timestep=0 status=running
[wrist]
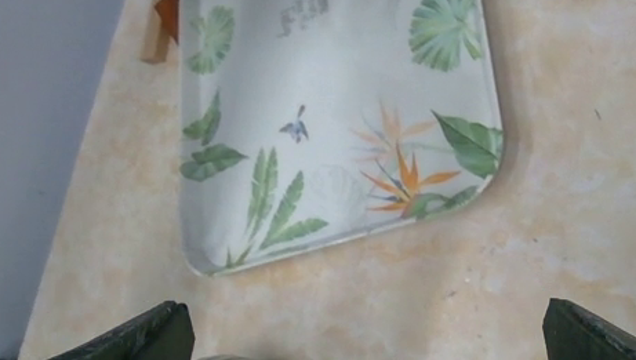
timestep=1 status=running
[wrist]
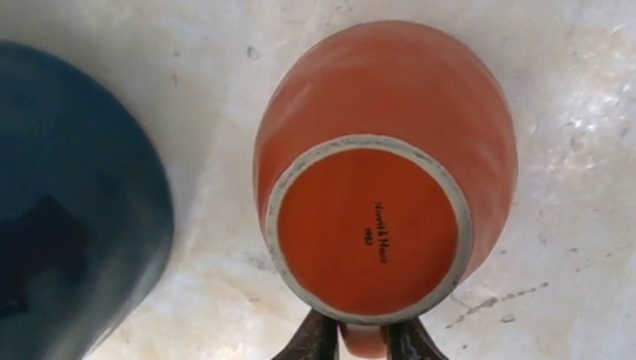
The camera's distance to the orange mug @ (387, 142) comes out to 10.4 centimetres.
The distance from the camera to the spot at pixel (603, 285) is 15.9 centimetres.
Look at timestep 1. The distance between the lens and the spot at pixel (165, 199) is 17.3 centimetres.
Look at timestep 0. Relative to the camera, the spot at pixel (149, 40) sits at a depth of 67.1 centimetres.
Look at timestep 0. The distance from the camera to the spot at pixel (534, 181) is 36.4 centimetres.
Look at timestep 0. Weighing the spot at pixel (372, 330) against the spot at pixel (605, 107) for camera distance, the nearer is the spot at pixel (605, 107).
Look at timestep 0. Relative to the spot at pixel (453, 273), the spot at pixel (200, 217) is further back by 16.8 centimetres.
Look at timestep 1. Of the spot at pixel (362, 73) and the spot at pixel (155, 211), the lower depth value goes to the spot at pixel (362, 73).
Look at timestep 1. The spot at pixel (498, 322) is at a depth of 16.9 centimetres.
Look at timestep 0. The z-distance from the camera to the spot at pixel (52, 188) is 77.3 centimetres.
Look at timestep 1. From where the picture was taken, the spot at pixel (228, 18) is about 15.6 centimetres away.
